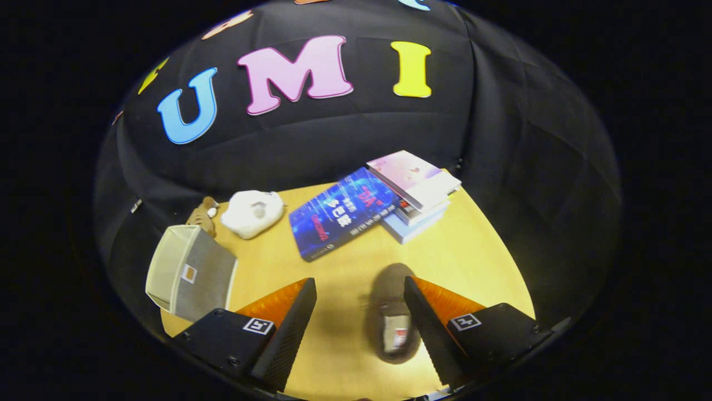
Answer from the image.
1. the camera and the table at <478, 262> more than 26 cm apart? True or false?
true
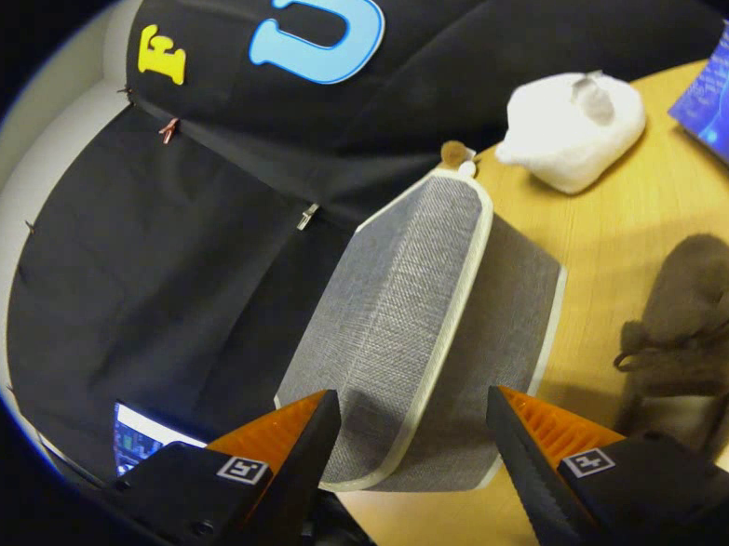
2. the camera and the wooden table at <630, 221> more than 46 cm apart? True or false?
false
